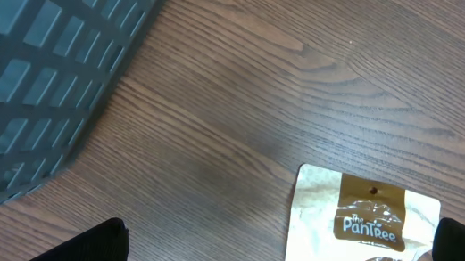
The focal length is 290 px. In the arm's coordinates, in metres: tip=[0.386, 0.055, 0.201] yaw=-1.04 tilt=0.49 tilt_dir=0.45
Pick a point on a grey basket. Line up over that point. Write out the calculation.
Grey basket: at (71, 17)
Spot straight below the gripper: (265, 171)
Offset right in the picture ≈ -0.119 m
Offset up in the picture ≈ 0.103 m
Picture right, in the arm's axes = (cos(yaw), sin(yaw)) = (cos(-1.04), sin(-1.04)) = (0.506, -0.862)
Picture up, in the arm's axes = (-sin(yaw), cos(yaw)) = (0.862, 0.506)
Move = offset right * picture right + offset up * picture up = -0.119 * (0.506, -0.862) + 0.103 * (0.862, 0.506) = (0.029, 0.155) m
Goal = tip + move = (0.386, 0.055) + (0.029, 0.155) = (0.415, 0.210) m
Length of the move = sqrt(0.029^2 + 0.155^2) = 0.158 m
Lined up already (within 0.02 m)? 0.158 >= 0.02, so no
